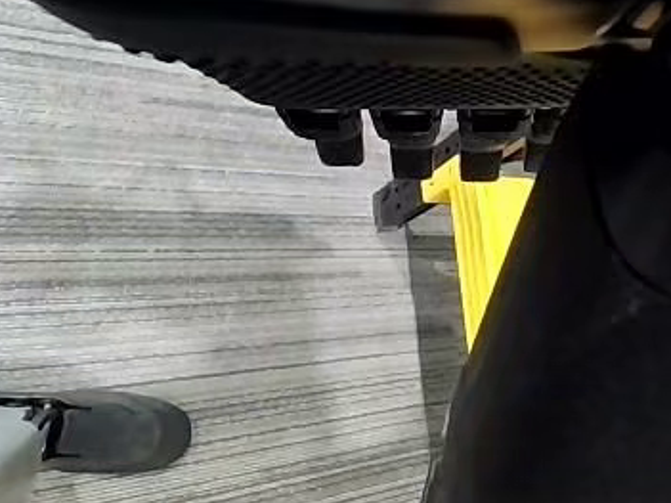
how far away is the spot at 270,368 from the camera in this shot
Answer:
24.0 in
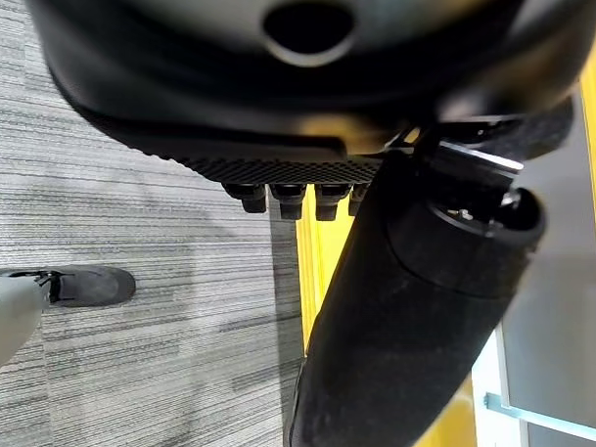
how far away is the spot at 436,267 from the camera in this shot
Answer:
2.5 in
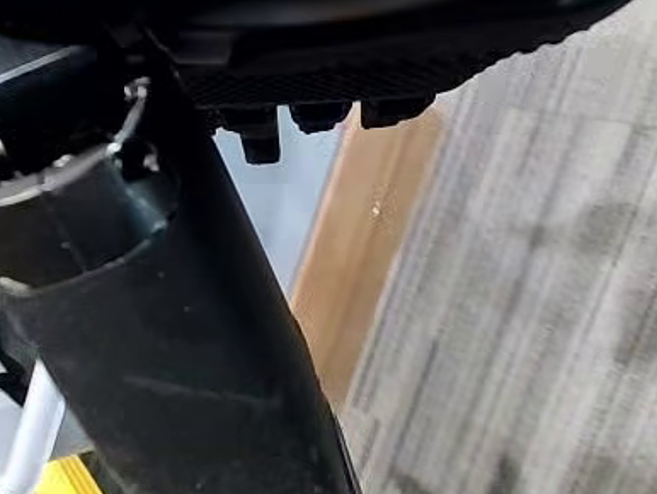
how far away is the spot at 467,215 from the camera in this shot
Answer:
28.8 in
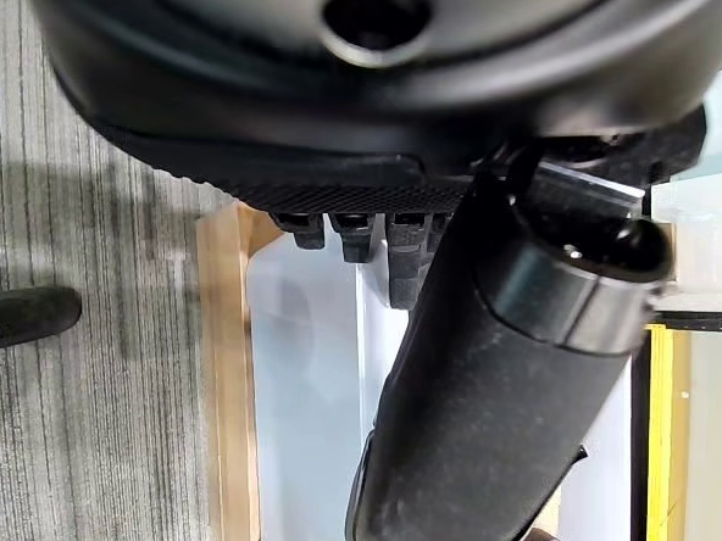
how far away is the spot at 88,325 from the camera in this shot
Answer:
20.8 in
